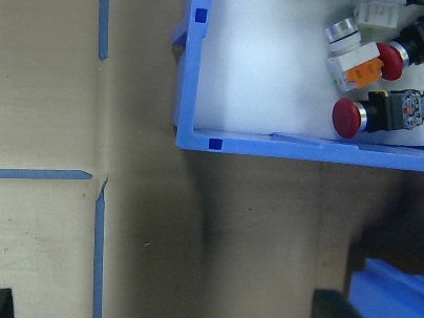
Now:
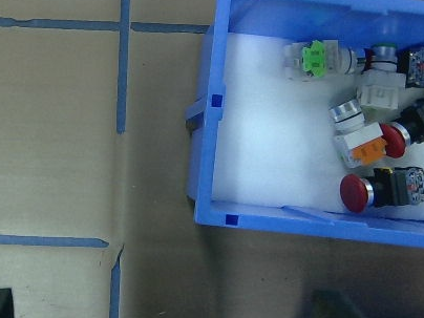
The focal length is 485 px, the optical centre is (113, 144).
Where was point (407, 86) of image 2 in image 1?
[409, 2]
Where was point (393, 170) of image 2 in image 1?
[388, 93]
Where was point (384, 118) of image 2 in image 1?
[382, 37]
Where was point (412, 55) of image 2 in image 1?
out of view
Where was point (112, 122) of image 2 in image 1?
[94, 47]
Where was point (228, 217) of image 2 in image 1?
[211, 142]
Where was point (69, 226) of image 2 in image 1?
[51, 157]
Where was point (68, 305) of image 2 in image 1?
[53, 238]
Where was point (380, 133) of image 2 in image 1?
[377, 54]
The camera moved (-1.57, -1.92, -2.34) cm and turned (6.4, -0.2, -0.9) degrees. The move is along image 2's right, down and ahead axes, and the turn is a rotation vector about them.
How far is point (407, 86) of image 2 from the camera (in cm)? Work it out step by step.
Same point in image 1: (409, 2)
Lens distortion: small
Without the rotation = (409, 2) rotated by (-6.4, 0.2, 0.9) degrees = (406, 63)
Disparity in y = 63 − 86 = -23 px
Pixels from centre = 63 − 144 = -81 px
Depth = (focal length × move down − pixels from centre × move ahead) ÷ disparity = (485 × (-1.92) − (-81) × (-2.34)) ÷ (-23) = (-931.2 − 189.54) ÷ (-23) = -1120.74 ÷ (-23) = 48.7 cm
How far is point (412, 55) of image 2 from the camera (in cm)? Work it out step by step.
Same point in image 1: out of view, so can't triangulate
Depth ≈ 47.9 cm
